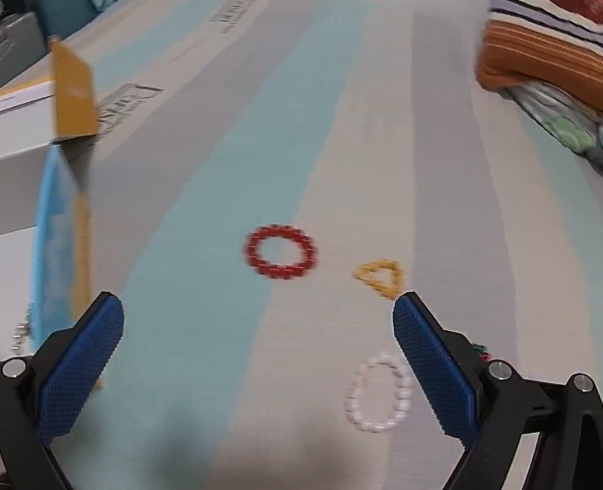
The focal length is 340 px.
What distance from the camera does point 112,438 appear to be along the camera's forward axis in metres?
0.242

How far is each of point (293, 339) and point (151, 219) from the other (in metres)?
0.217

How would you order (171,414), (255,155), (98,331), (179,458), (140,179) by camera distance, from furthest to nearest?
1. (255,155)
2. (140,179)
3. (171,414)
4. (179,458)
5. (98,331)

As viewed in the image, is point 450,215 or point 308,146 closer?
point 450,215

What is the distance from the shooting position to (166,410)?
0.877 feet

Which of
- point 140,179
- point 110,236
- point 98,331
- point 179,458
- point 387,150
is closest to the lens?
point 98,331

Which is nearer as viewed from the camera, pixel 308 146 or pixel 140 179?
pixel 140 179

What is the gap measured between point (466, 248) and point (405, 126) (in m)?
0.264

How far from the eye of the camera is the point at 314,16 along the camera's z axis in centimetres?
81.2

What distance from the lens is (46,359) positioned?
6.4 cm

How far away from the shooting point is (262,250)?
14.76 inches

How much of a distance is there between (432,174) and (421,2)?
2.616 ft

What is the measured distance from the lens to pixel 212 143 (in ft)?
1.565

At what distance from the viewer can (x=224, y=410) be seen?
0.904 ft

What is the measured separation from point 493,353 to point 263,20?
3.005 feet

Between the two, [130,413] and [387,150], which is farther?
[387,150]

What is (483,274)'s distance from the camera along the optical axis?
385 millimetres

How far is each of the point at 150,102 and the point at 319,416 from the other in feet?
1.835

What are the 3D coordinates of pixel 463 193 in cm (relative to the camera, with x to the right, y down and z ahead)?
(24.4, -7.0, 46.9)

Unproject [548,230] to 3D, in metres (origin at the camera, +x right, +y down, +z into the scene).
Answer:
(0.398, -0.009, 0.444)

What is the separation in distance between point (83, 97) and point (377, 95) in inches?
20.58

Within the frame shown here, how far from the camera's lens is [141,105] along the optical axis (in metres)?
0.529

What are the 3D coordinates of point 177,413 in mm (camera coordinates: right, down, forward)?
(-105, 155, 267)
